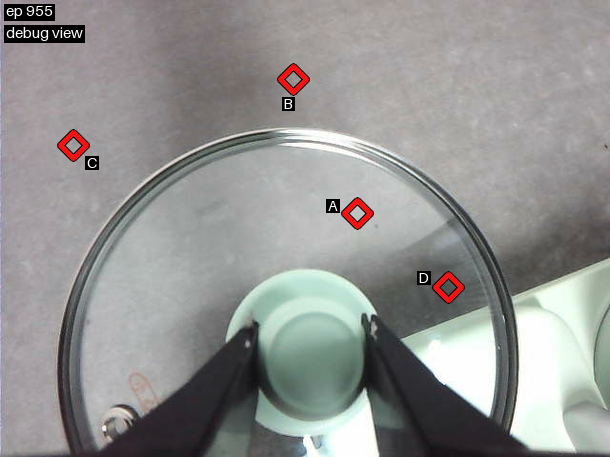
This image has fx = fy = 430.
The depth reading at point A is 35.0 cm.
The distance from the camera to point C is 34.8 cm.
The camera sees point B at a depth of 37.7 cm.
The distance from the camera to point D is 33.8 cm.
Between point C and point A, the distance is 23.4 cm.
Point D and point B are 21.8 cm apart.
